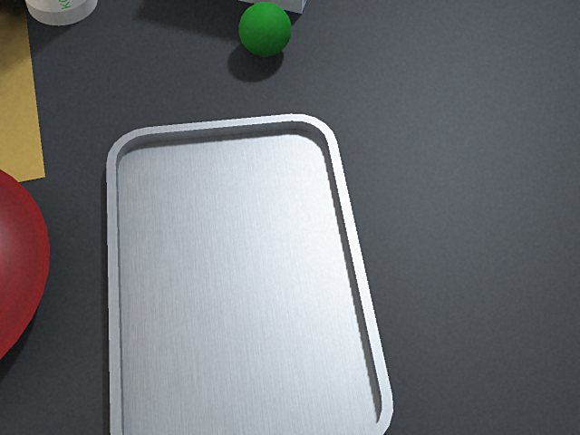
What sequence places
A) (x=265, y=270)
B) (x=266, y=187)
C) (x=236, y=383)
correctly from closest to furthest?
(x=236, y=383) → (x=265, y=270) → (x=266, y=187)

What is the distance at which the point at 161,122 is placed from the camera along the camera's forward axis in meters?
0.57

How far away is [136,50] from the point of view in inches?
24.12

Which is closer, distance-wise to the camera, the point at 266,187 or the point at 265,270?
the point at 265,270

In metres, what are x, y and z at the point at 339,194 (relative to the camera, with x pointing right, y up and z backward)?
(0.035, 0.016, -0.527)

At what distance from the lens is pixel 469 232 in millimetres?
529

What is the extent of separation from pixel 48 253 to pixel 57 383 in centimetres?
8.6

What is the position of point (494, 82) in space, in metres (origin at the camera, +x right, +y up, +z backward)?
(0.167, 0.111, -0.605)

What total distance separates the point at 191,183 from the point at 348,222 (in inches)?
4.68

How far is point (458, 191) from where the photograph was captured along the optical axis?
547 mm

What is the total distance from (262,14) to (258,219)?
17.0 cm

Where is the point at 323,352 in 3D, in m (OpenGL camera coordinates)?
(0.022, -0.087, -0.474)

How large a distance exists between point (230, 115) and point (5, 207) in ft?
0.59

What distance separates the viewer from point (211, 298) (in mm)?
492

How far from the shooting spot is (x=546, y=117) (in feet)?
1.93

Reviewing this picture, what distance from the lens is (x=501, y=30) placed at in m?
0.64

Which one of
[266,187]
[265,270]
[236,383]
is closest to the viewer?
[236,383]

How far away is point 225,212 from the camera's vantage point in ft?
1.73

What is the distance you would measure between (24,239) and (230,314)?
0.488 ft

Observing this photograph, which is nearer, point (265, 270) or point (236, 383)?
point (236, 383)

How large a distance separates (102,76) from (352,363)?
0.31 metres

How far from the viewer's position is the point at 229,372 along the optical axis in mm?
466
